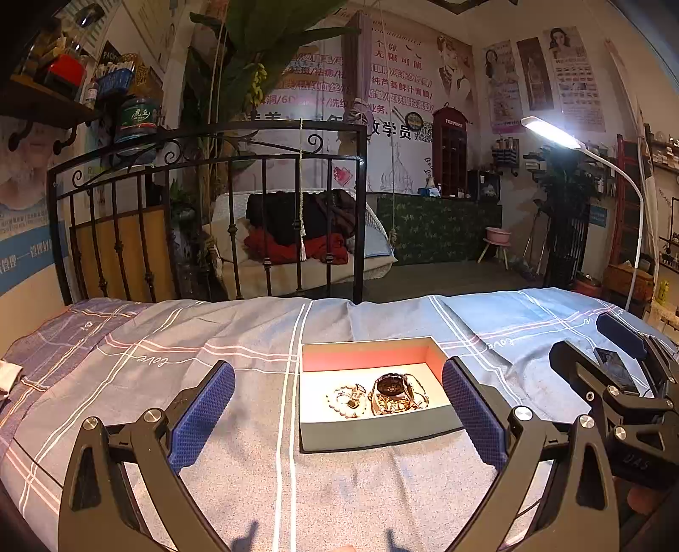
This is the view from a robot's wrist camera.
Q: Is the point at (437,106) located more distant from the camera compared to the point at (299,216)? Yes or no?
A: Yes.
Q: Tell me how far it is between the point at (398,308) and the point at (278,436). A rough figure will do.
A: 38 centimeters.
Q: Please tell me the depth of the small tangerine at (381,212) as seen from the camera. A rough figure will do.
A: No small tangerine in this image.
